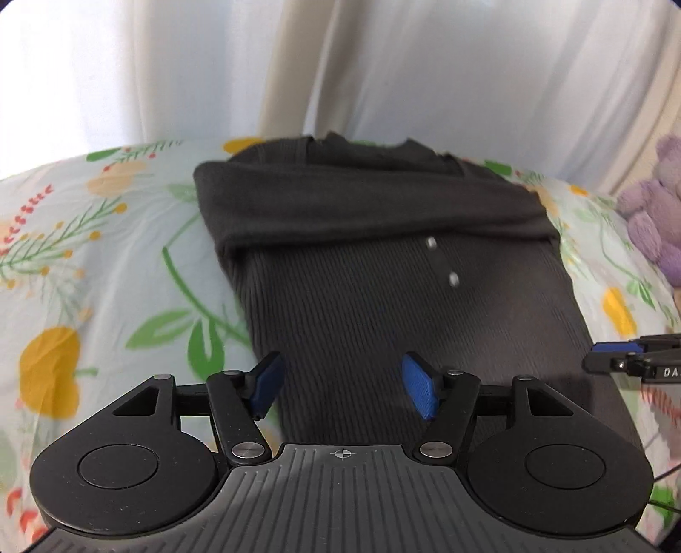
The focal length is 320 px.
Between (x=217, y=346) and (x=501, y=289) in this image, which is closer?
(x=217, y=346)

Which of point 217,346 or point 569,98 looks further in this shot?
point 569,98

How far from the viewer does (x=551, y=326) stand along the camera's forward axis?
258mm

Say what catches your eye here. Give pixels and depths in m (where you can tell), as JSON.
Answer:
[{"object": "dark grey ribbed knit garment", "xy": [408, 314], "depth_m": 0.238}, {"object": "folded band", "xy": [365, 204]}]

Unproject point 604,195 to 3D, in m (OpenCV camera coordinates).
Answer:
(0.651, -0.215, 0.568)

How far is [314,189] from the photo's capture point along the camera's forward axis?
29.9 centimetres

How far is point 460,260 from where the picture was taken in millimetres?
290

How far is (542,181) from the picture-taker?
473mm

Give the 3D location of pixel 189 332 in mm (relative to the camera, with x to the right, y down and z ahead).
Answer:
(-107, 36, 203)

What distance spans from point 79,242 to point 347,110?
38.6 cm

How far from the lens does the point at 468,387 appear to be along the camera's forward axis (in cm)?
8.9

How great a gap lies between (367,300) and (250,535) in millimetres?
207

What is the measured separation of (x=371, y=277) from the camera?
25.6cm

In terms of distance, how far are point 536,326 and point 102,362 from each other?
0.360 meters

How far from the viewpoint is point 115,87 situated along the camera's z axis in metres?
0.280

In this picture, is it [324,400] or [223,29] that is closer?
[324,400]

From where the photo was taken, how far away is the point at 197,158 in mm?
334

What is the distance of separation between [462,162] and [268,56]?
0.303m
